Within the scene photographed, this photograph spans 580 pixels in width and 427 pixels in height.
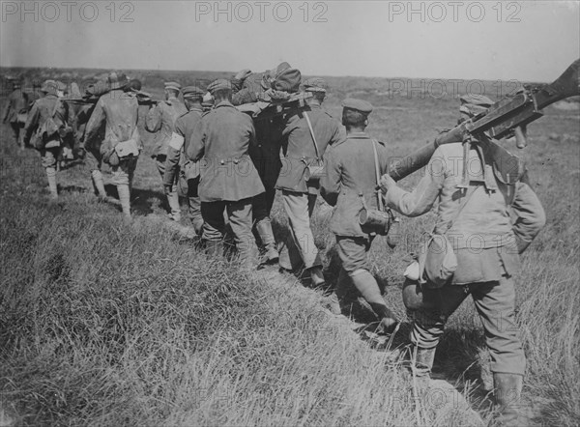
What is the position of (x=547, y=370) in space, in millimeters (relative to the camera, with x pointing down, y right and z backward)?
(1107, 1816, -3529)

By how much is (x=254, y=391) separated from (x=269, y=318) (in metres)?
0.84

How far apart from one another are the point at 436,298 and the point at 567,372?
97 cm

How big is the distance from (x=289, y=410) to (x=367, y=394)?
509 mm

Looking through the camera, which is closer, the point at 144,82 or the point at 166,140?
the point at 166,140

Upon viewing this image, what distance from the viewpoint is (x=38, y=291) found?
12.5 feet

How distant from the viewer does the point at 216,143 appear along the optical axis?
5387mm

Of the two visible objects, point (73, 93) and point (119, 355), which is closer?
point (119, 355)

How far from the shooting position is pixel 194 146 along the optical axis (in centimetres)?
551

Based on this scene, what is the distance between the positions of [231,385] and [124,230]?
3.10 meters

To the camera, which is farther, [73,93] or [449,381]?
[73,93]

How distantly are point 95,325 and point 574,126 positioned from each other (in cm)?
3134

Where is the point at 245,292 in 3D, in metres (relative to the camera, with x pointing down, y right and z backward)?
(0.65, -0.37, -4.16)

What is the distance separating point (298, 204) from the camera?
5.54 meters

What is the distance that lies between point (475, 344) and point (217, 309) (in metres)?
2.18

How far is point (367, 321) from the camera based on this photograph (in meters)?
4.91

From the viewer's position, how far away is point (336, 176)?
4.73m

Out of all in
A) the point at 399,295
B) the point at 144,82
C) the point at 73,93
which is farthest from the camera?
the point at 144,82

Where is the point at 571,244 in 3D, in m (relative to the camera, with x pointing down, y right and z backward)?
(0.45, 4.02, -7.15)

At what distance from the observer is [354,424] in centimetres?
288

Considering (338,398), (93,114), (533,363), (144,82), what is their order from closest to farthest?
(338,398)
(533,363)
(93,114)
(144,82)

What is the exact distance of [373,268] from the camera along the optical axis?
5676mm

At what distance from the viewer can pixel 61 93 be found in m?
10.4
